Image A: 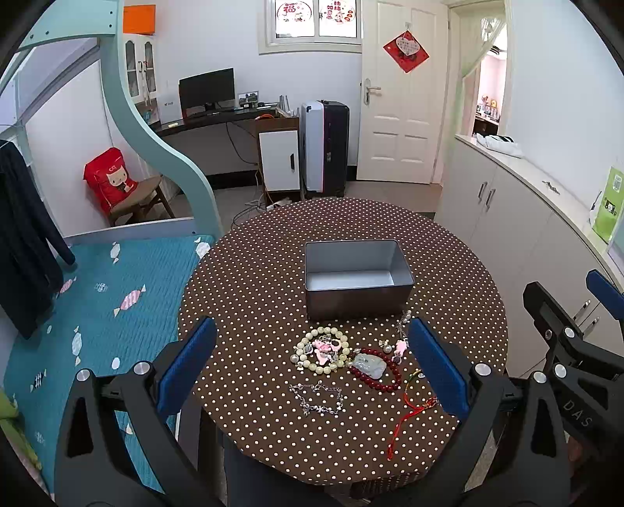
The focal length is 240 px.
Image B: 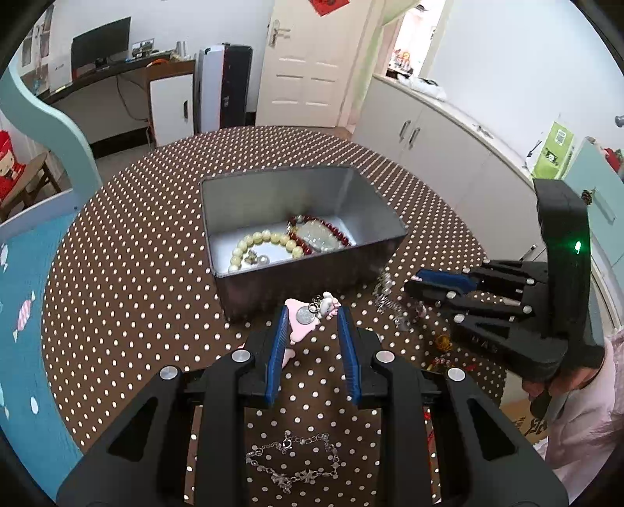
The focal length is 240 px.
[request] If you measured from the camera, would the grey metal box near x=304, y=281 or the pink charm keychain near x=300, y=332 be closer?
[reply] The pink charm keychain
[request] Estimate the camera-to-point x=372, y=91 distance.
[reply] 104.5 cm
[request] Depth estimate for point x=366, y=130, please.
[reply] 118.2 cm
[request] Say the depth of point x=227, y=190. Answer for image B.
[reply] 18.4 cm
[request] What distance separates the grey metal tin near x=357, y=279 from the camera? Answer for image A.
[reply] 37.3 cm
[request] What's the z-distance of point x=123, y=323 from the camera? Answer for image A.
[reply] 58.2 cm
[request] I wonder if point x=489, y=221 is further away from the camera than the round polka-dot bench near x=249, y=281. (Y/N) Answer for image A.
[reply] Y
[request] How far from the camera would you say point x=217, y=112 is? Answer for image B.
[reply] 134.4 cm
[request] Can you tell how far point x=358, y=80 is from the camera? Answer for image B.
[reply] 185.9 cm
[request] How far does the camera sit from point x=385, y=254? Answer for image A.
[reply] 36.7 cm
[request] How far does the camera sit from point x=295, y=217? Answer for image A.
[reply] 51.6 cm
